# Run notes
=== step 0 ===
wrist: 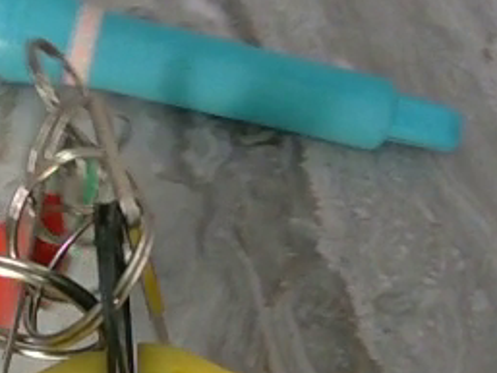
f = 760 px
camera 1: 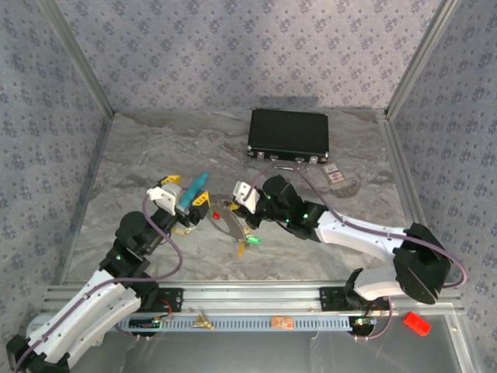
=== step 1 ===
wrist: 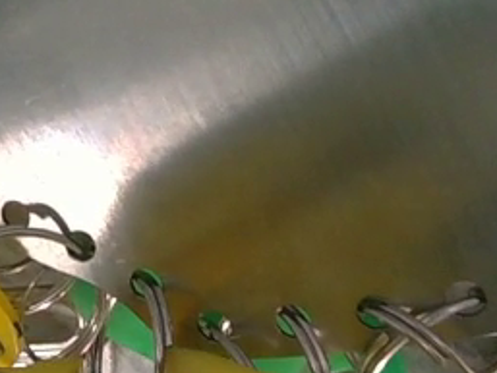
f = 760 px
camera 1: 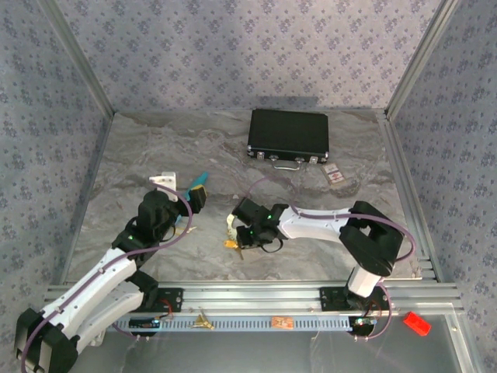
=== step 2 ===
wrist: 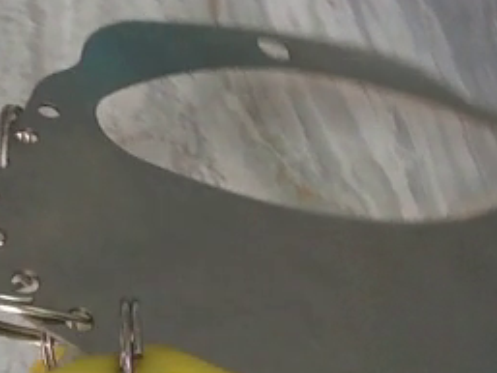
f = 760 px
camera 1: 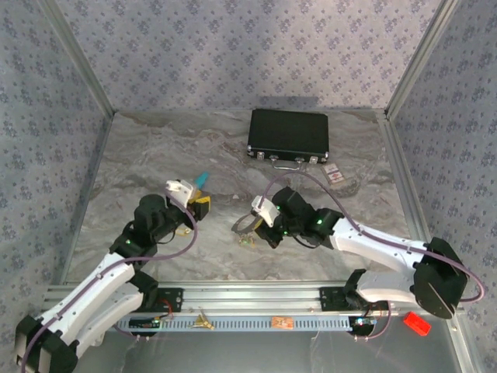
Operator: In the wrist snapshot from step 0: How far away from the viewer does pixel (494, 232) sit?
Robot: About 34.9 centimeters from the camera.
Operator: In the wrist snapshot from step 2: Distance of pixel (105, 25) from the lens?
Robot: 22.5 centimeters from the camera.
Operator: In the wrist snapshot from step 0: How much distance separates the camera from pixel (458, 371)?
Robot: I'd say 31.0 centimeters.
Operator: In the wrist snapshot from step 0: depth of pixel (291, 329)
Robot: Depth: 30.0 centimeters.
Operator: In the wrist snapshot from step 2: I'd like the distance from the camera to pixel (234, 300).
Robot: It's about 20.2 centimeters away.
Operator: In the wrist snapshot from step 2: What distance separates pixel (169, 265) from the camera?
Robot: About 20.5 centimeters from the camera.
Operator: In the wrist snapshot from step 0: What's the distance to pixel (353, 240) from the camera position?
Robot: Estimated at 32.9 centimeters.
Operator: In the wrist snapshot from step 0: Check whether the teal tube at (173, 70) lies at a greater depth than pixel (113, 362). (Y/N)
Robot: Y
